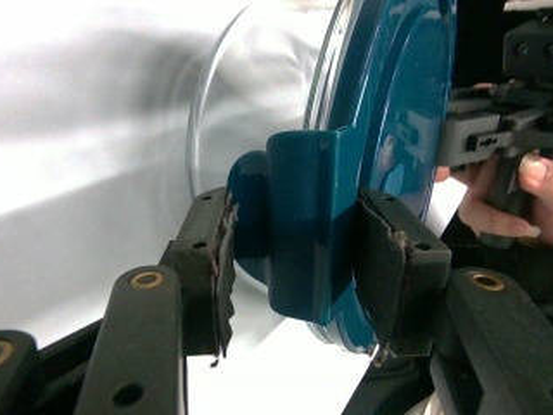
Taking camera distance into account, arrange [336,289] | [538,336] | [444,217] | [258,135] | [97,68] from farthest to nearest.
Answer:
[444,217] > [258,135] > [97,68] > [336,289] > [538,336]

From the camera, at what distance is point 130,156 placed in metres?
0.15

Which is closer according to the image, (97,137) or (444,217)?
(97,137)

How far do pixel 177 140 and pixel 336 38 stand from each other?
0.324ft

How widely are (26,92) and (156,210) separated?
0.06 m

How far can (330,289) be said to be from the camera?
0.323 ft

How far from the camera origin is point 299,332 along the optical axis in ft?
0.66

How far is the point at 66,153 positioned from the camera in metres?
0.14

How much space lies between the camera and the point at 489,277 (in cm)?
7.3

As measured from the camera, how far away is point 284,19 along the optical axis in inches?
10.88

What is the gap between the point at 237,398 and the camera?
0.16 metres

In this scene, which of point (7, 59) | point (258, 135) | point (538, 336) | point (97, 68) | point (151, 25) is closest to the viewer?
point (538, 336)

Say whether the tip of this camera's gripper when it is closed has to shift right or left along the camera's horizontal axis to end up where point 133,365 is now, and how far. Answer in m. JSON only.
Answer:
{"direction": "left", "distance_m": 0.024}

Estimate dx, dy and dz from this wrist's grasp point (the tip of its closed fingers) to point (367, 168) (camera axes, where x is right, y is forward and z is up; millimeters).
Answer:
(22, 1, 18)

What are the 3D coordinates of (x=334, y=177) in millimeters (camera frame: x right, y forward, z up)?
(14, 90, 7)

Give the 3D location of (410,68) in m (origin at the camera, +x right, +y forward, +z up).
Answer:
(0.049, 0.138, 0.051)

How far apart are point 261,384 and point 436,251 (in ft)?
0.42

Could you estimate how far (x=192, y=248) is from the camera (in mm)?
74

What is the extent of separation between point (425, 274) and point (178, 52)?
0.17 meters

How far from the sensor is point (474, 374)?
6.8cm

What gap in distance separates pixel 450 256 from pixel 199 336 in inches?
2.09

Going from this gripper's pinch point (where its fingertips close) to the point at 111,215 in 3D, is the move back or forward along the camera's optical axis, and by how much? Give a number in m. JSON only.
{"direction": "forward", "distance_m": 0.029}

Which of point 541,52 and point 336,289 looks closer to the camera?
point 336,289

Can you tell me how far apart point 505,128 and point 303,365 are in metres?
0.16

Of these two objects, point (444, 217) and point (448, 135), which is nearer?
point (448, 135)

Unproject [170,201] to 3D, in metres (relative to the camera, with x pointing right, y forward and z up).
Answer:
(-0.047, 0.164, 0.003)

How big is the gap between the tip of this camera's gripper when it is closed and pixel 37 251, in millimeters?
85
